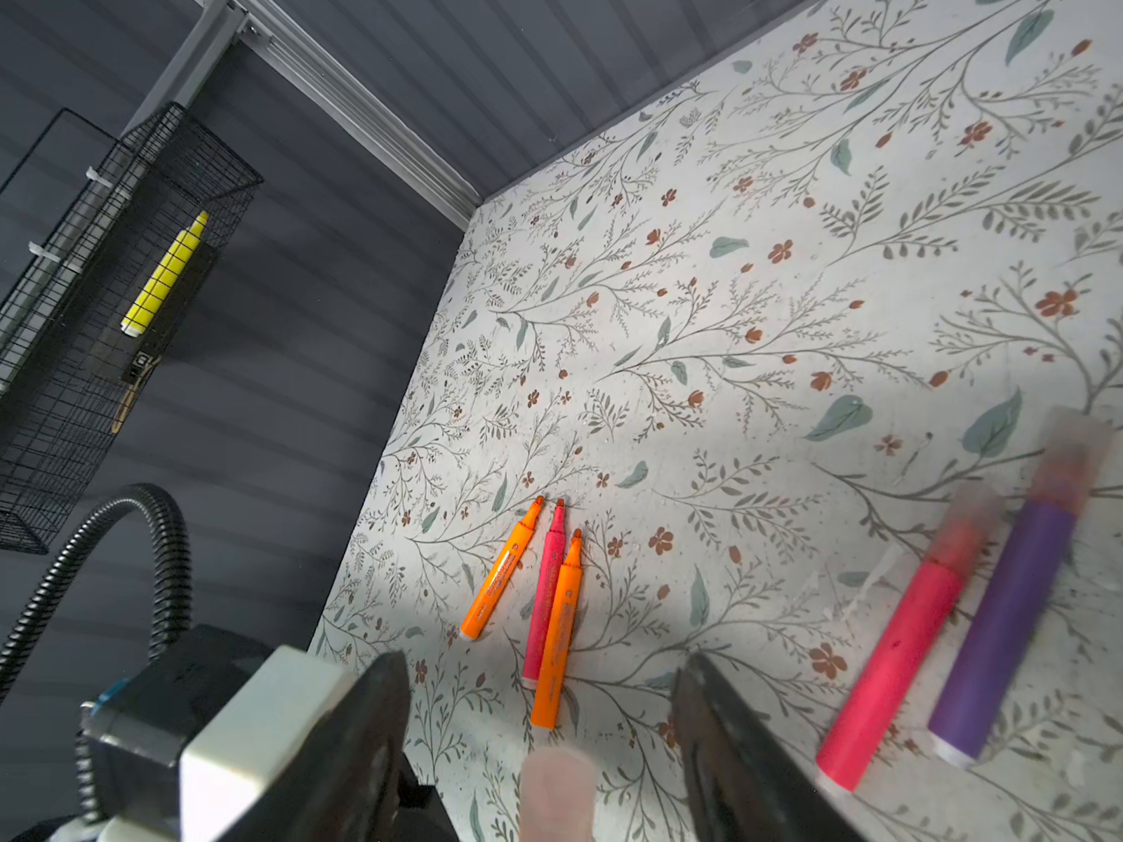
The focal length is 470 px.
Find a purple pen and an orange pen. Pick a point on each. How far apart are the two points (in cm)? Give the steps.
Purple pen: pixel (1009, 612), depth ~ 17.6 cm
Orange pen: pixel (522, 533), depth ~ 37.7 cm
Offset across the image ~ 19.2 cm
Depth offset = 37.7 - 17.6 = 20.1 cm
Straight-line distance = sqrt(offset across the image**2 + depth offset**2) = sqrt(19.2**2 + 20.1**2) = 27.8 cm
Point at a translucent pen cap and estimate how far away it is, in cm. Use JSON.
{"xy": [1079, 436], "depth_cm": 18.5}
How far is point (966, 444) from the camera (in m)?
0.213
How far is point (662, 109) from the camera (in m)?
0.489
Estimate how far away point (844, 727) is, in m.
0.195
